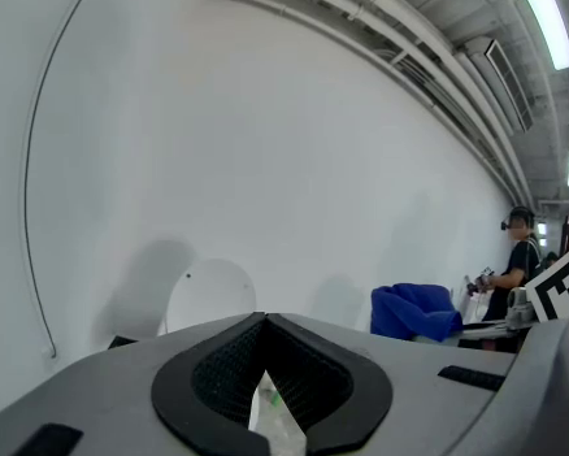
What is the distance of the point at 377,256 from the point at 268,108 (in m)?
1.399

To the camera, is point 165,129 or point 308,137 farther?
point 308,137

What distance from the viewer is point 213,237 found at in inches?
42.92

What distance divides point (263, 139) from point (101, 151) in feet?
3.162

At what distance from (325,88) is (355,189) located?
771 mm

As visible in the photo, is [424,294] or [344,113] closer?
[424,294]

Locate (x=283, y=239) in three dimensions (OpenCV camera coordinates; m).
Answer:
(-0.003, 0.075, 1.252)

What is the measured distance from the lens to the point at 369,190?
1.471 m

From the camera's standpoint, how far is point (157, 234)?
0.972m

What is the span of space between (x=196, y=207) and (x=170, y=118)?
1.785 feet

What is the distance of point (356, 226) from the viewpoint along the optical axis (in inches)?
57.46

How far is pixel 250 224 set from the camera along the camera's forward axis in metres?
1.160

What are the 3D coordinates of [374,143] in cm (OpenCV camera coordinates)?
(73.7, -66.7, 145.0)

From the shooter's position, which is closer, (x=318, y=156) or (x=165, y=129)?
(x=165, y=129)

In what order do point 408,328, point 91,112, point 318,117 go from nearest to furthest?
1. point 408,328
2. point 91,112
3. point 318,117

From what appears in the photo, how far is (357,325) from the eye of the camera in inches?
63.49

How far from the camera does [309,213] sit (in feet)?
4.263

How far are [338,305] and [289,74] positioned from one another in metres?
1.743

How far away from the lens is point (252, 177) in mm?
1132

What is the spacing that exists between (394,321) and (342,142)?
4.565 feet

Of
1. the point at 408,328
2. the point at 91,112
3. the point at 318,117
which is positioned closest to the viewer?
the point at 408,328

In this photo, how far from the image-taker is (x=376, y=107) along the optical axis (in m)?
1.428

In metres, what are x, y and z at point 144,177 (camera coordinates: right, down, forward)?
(-0.769, -0.280, 0.902)
